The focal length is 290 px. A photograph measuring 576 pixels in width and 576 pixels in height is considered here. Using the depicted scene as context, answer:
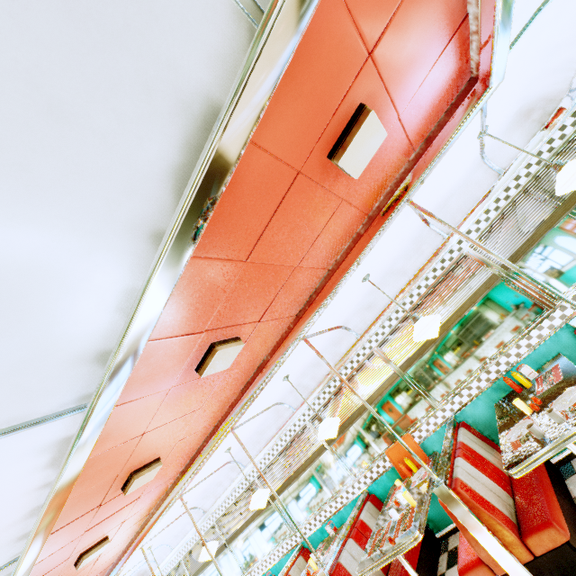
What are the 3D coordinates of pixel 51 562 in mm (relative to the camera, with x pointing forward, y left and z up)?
(3305, 2711, -3145)

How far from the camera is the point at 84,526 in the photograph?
3.24 m

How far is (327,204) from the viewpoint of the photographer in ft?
7.14

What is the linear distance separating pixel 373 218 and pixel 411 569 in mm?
3701

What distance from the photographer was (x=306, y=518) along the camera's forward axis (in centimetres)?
555

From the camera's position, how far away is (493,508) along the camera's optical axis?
270 centimetres

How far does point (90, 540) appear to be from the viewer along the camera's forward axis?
3.74 m

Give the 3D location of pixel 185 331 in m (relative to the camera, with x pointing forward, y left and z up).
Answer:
(2.04, 0.72, -0.31)

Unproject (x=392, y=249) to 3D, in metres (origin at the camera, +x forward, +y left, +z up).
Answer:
(3.81, -1.39, 0.51)

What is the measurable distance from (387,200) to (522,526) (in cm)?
318

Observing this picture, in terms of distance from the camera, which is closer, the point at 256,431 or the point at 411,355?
the point at 411,355

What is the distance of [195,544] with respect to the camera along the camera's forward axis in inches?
286

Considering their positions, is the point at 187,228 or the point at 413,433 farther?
the point at 413,433

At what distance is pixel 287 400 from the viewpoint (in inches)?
215

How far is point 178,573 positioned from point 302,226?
10378 millimetres

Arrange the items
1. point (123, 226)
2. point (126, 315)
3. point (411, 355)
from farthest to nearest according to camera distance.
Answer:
point (411, 355) > point (126, 315) > point (123, 226)

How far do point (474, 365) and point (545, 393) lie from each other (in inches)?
41.2

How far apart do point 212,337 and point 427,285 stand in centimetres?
337

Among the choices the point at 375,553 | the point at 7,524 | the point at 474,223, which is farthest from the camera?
the point at 474,223

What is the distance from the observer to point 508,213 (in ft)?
12.5

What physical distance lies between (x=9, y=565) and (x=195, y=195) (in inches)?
134

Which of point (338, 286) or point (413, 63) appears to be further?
point (338, 286)

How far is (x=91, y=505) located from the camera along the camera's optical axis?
9.85 feet
